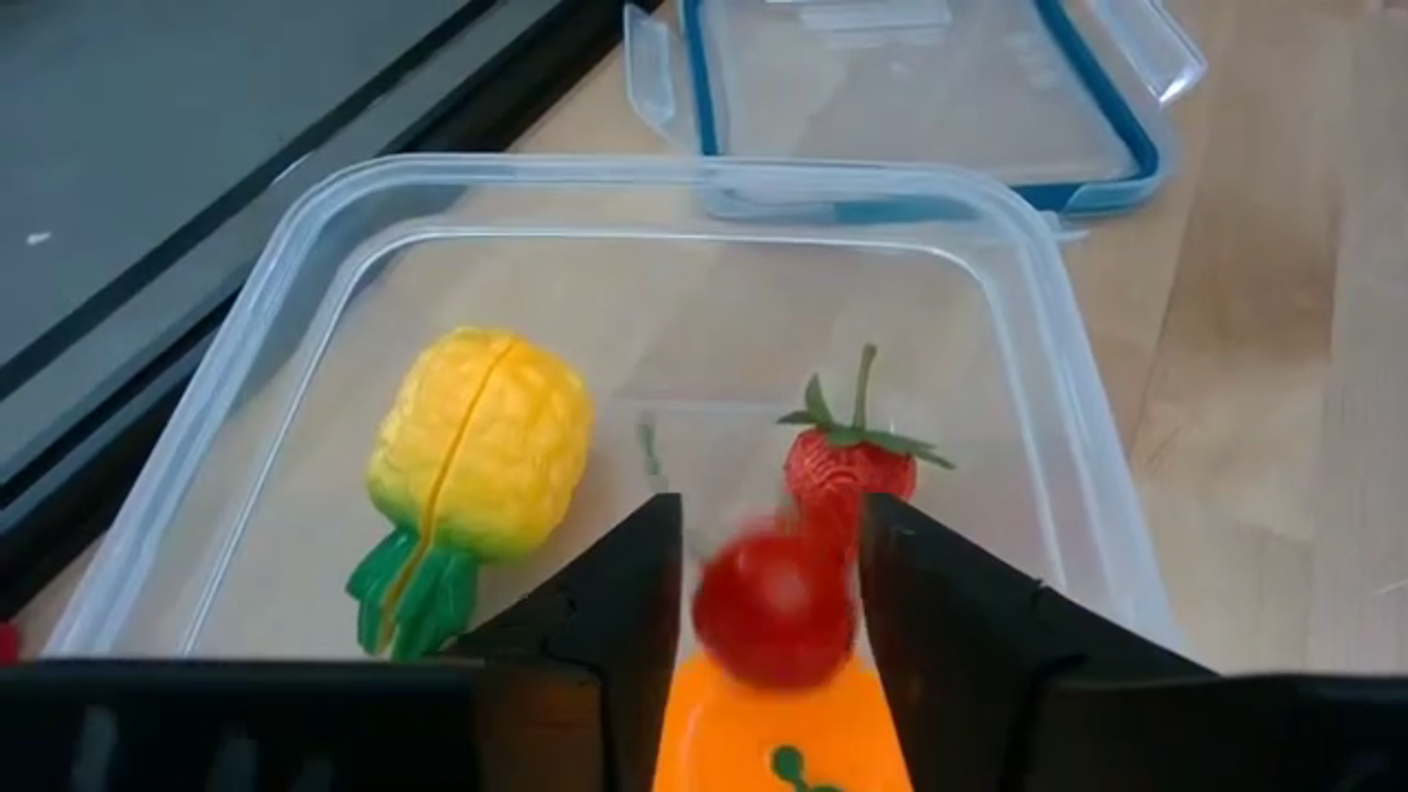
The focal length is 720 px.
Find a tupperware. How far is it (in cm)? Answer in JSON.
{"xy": [1019, 89], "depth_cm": 28.4}
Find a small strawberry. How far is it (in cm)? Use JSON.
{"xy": [848, 463], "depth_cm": 16.8}
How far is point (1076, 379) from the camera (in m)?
0.132
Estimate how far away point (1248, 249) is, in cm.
24.3
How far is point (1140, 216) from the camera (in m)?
0.253
